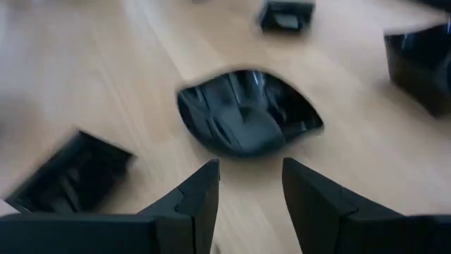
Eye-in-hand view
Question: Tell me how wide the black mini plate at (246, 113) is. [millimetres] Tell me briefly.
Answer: roughly 83 mm

